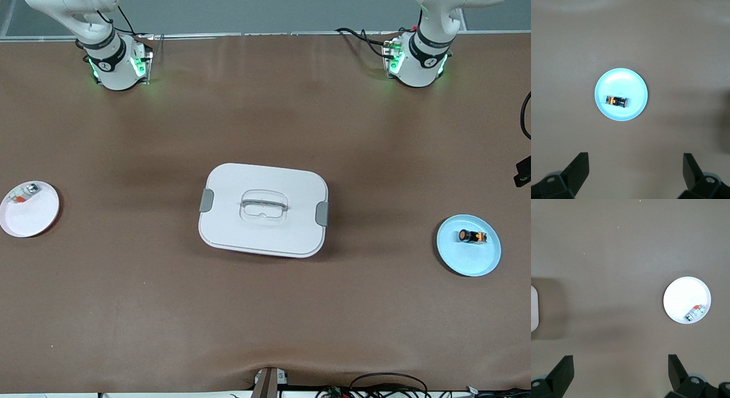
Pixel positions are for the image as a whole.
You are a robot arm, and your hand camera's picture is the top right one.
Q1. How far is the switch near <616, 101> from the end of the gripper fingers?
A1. 0.394 metres.

